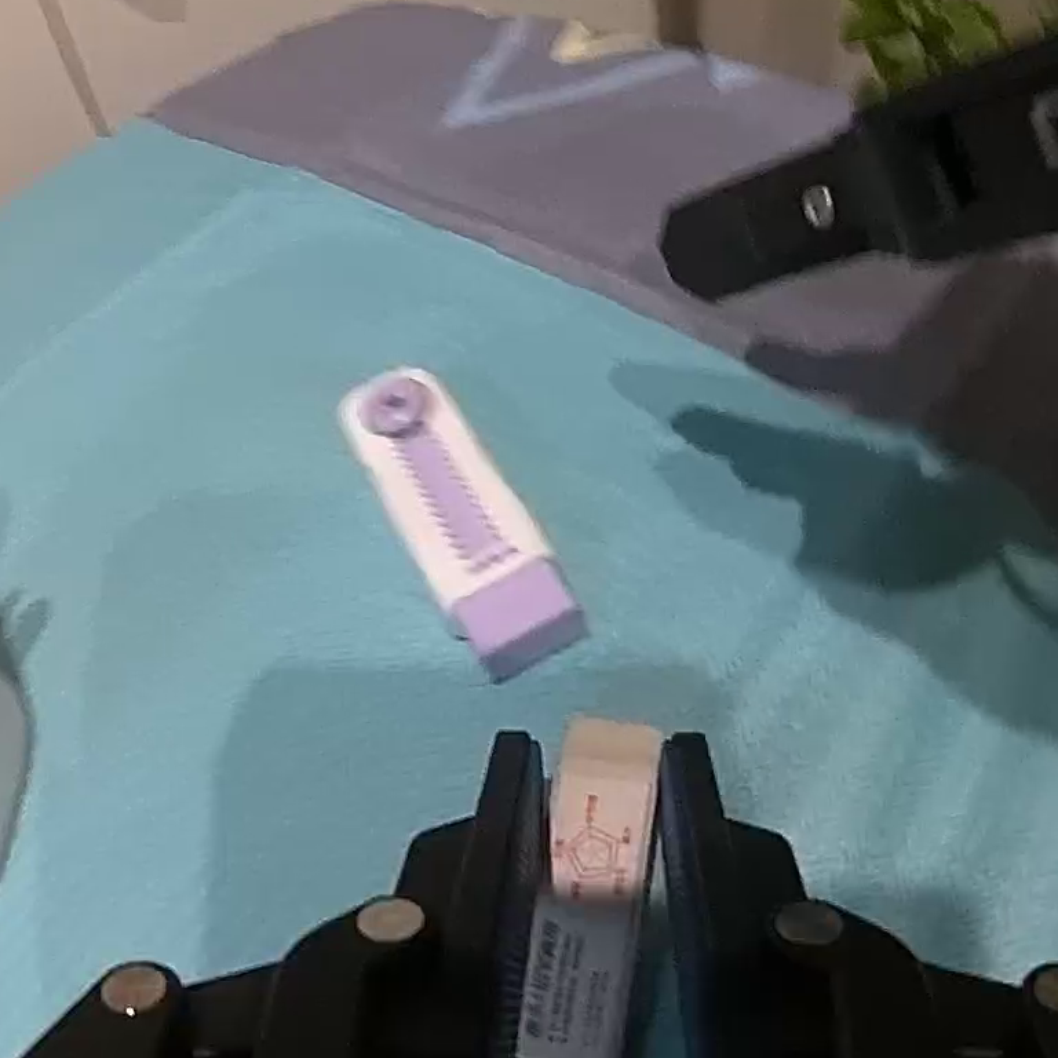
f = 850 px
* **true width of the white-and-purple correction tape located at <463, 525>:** 0.023 m
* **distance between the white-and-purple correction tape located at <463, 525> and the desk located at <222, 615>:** 0.059 m
